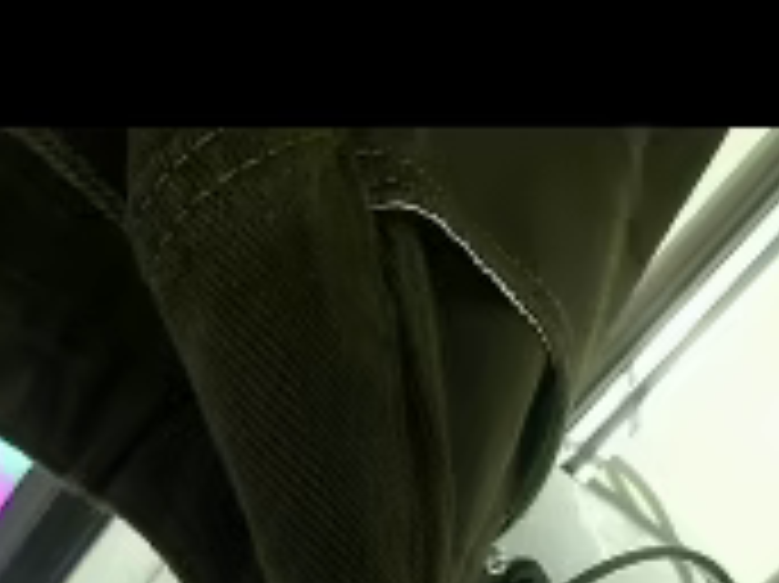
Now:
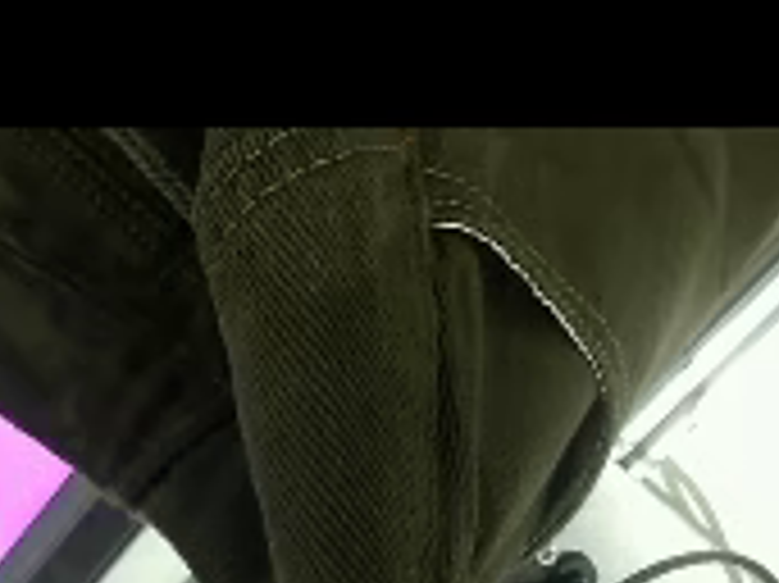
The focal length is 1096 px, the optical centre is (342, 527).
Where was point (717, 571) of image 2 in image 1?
[667, 567]
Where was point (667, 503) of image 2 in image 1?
[614, 504]
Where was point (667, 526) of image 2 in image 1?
[615, 525]
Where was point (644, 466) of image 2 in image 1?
[590, 468]
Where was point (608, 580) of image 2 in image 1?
[558, 581]
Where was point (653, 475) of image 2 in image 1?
[600, 476]
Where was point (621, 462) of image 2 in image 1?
[566, 466]
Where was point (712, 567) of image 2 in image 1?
[663, 563]
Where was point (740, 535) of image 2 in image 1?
[689, 530]
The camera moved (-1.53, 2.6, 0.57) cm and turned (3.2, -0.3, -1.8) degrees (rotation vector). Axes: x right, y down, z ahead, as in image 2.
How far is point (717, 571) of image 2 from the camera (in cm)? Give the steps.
Match in image 1: (667, 567)
Lens distortion: small
Without the rotation = (667, 567) rotated by (-3.2, 0.3, 1.8) degrees = (672, 639)
Parallax in y = 639 − 571 = 68 px
Pixels from centre = 639 − 527 = 112 px
Depth = (focal length × move down − pixels from centre × move ahead) / parallax = (1096 × 2.6 − 112 × 0.57) / 68 = (2849.6 − 63.84) / 68 = 2785.76 / 68 = 41.0 cm
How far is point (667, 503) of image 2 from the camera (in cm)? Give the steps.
Match in image 1: (614, 504)
Lens distortion: small
Without the rotation = (614, 504) rotated by (-3.2, 0.3, 1.8) degrees = (620, 574)
Parallax in y = 574 − 503 = 71 px
Pixels from centre = 574 − 527 = 47 px
Depth = (focal length × move down − pixels from centre × move ahead) / parallax = (1096 × 2.6 − 47 × 0.57) / 71 = (2849.6 − 26.79) / 71 = 2822.81 / 71 = 39.8 cm
